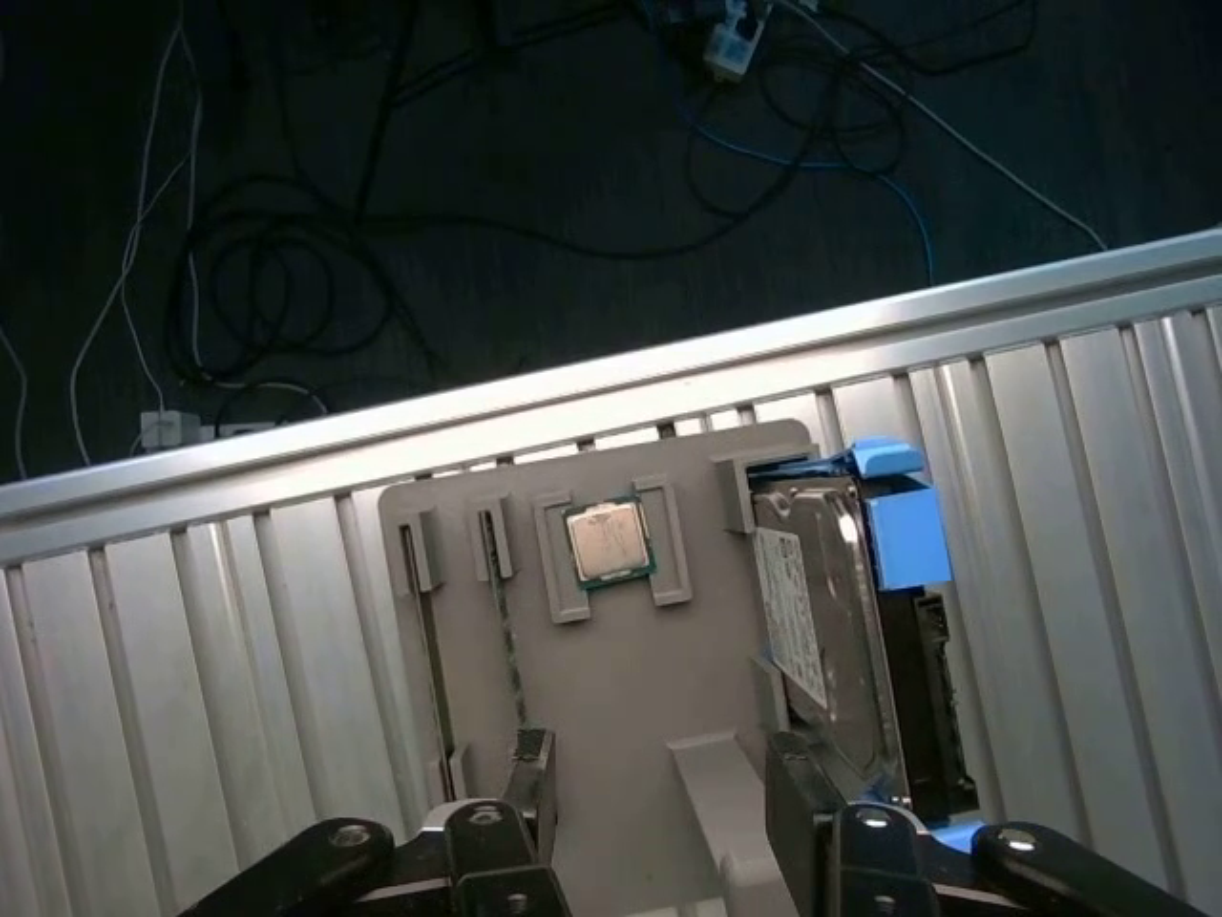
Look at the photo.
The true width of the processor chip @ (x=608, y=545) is 3.3 cm.
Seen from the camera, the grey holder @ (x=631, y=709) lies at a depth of 35.4 cm.
